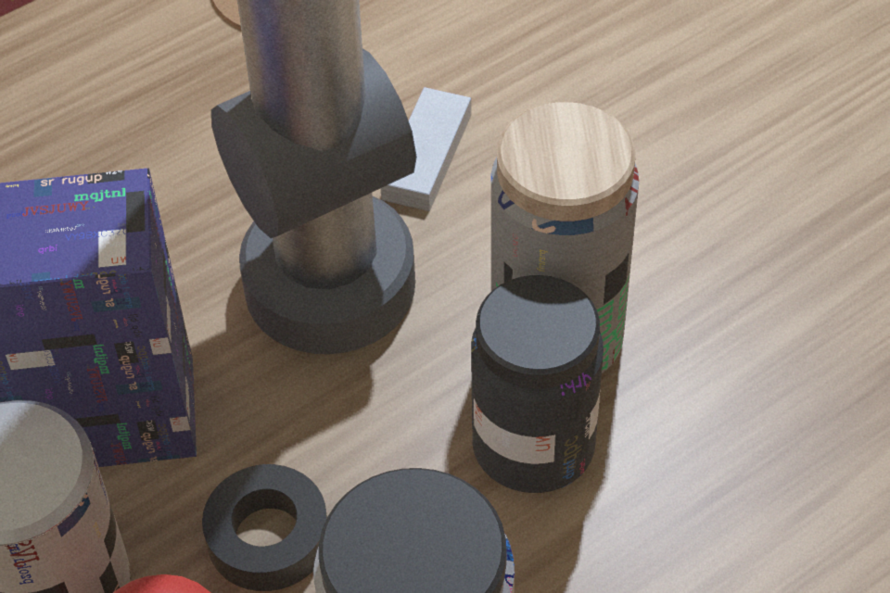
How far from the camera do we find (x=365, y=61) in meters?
0.87

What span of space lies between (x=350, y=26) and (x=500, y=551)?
0.802 feet

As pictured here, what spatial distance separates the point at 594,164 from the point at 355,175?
0.383 ft

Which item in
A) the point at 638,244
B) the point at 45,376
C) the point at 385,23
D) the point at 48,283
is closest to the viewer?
the point at 48,283

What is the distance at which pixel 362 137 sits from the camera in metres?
0.86

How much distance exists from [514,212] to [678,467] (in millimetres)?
166

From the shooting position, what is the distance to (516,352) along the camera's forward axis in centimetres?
82.1

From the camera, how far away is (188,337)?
96.2 centimetres

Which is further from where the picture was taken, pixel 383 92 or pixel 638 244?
pixel 638 244

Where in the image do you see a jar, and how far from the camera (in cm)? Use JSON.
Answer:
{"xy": [567, 207], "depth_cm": 82.1}

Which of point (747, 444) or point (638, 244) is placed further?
point (638, 244)

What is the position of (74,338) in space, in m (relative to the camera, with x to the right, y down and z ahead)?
(-0.170, 0.019, 0.826)

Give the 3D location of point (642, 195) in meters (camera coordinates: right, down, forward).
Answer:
(0.111, -0.057, 1.016)

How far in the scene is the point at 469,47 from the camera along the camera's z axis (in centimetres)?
109.0

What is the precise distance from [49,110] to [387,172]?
28.4 cm

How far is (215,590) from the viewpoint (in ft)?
2.85

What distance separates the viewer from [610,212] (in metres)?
0.84

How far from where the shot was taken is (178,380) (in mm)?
863
